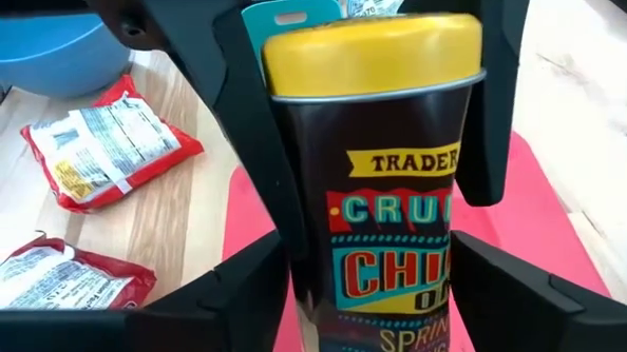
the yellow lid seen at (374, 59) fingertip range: 6.5 cm
